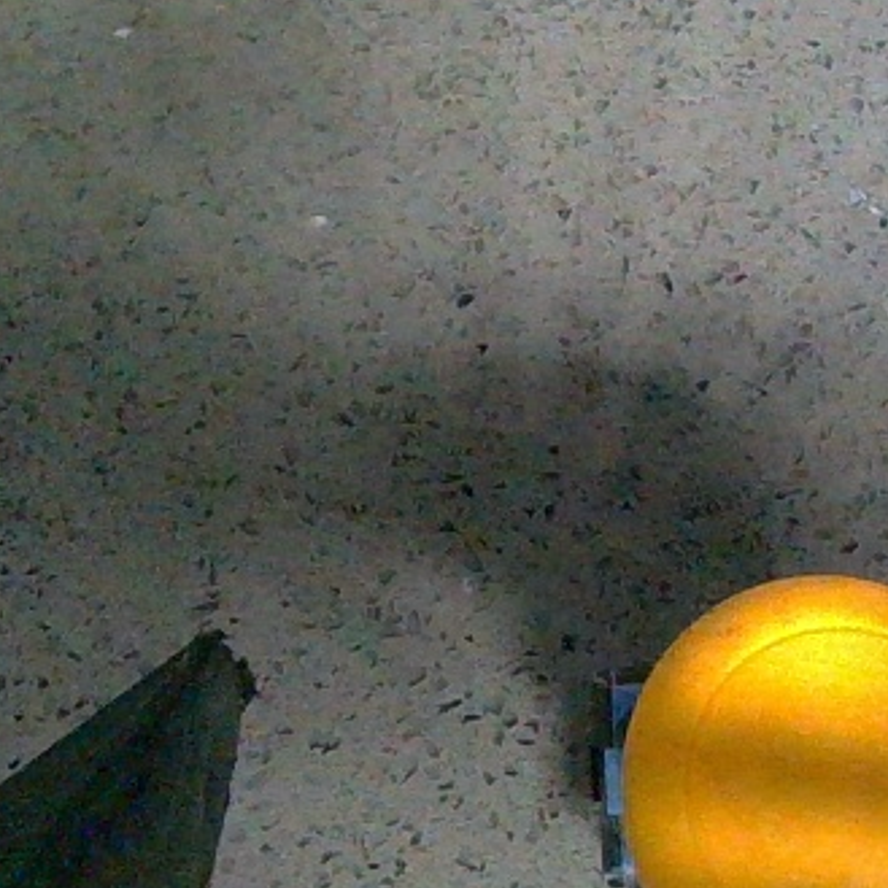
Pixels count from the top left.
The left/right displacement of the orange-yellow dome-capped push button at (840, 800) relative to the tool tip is 1.2 cm right.
